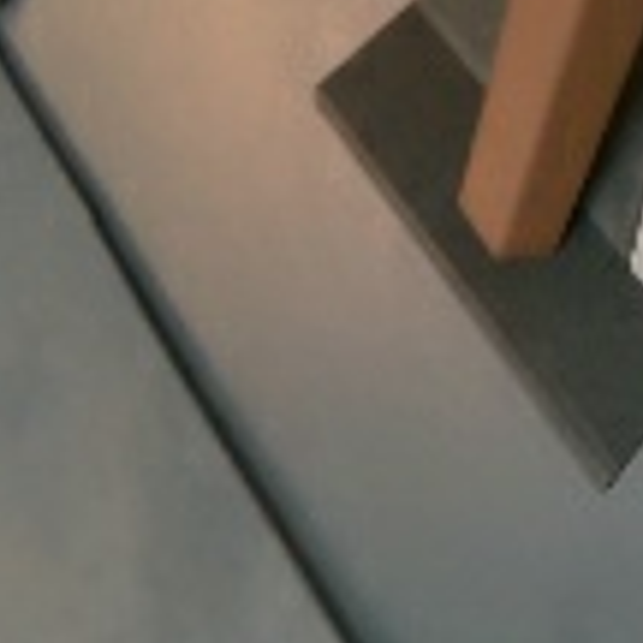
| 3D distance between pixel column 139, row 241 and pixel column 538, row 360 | 19.6cm |
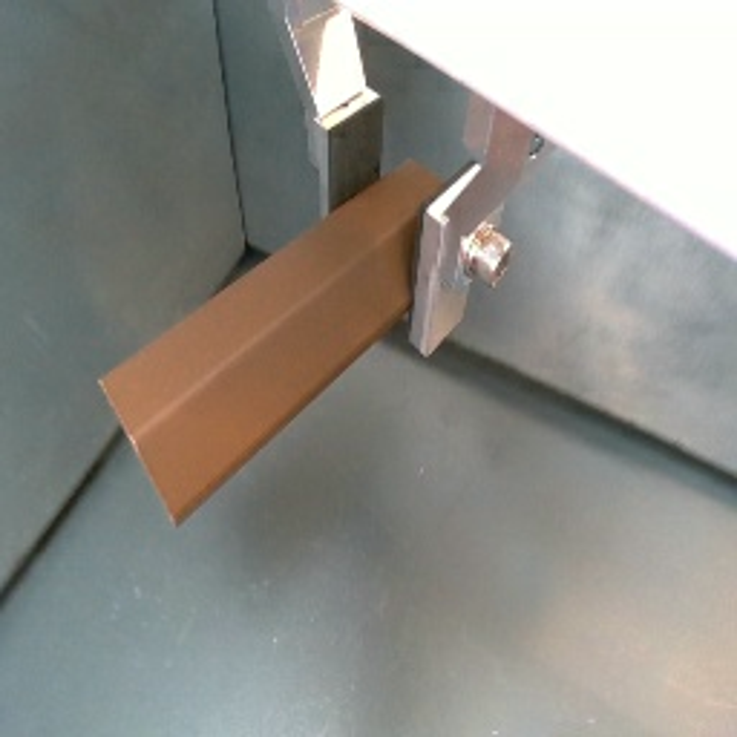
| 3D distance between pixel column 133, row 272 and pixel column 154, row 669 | 13.3cm |
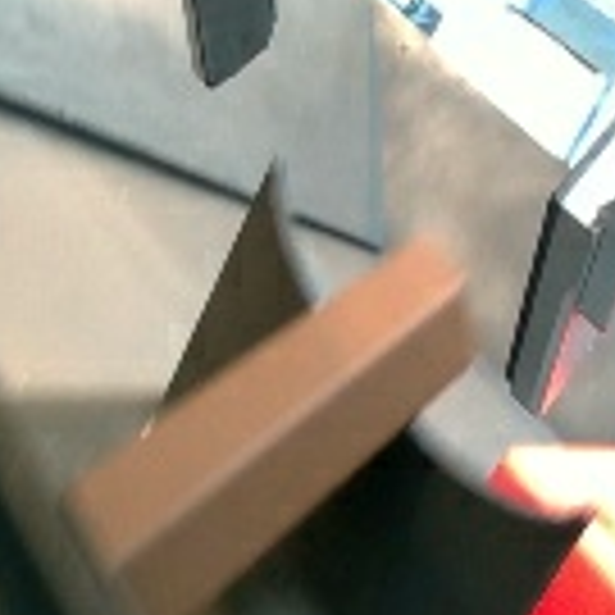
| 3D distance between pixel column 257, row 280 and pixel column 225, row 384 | 7.0cm |
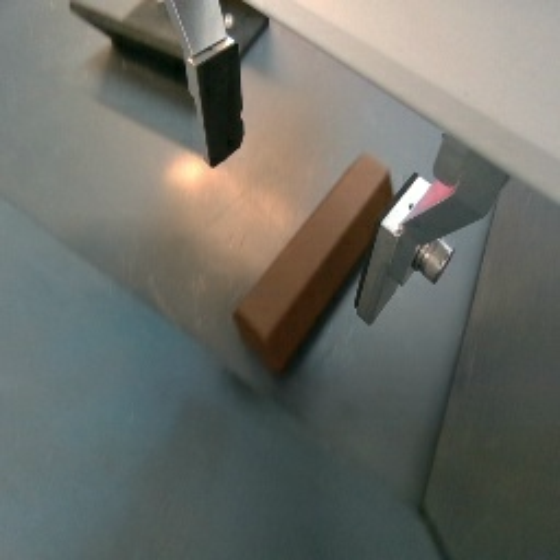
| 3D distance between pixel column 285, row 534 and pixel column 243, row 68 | 25.7cm |
